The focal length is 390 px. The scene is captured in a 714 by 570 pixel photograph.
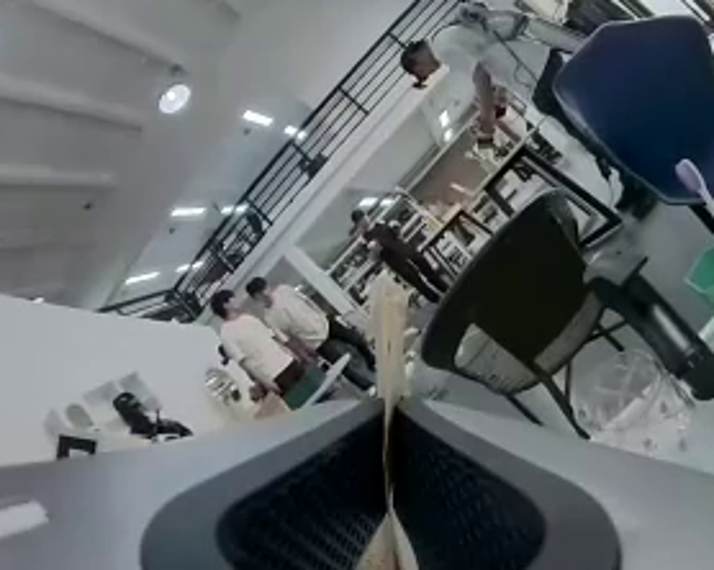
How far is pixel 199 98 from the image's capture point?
235.60 inches

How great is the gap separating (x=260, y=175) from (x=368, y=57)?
2869 mm

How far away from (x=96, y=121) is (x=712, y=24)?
322.95 inches

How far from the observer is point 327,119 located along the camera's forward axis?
6115mm

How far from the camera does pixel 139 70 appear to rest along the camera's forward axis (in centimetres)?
521.3

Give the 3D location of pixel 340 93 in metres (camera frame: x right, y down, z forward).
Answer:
(-0.334, -3.187, 6.002)

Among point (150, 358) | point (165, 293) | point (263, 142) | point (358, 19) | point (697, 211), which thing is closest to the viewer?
point (697, 211)

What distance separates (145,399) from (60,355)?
2.908ft

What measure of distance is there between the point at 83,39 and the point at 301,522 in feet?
21.21

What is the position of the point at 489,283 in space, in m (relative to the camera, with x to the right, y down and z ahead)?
(0.256, 0.002, 0.730)

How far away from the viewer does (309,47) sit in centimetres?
586.3

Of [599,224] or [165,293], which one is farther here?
[165,293]

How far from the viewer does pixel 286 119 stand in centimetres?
646.5

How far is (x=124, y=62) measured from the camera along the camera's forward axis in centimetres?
492.5

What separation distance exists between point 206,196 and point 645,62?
7.52 meters

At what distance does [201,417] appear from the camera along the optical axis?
159.56 inches

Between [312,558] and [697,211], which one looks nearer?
[312,558]

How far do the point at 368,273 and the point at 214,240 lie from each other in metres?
3.15

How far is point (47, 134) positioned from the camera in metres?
4.93

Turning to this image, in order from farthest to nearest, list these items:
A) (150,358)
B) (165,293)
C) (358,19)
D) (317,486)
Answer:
(165,293)
(358,19)
(150,358)
(317,486)

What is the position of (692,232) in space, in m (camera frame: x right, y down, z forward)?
(1.351, -0.159, 1.231)

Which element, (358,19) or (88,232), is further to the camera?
(88,232)

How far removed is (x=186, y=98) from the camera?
16.880ft
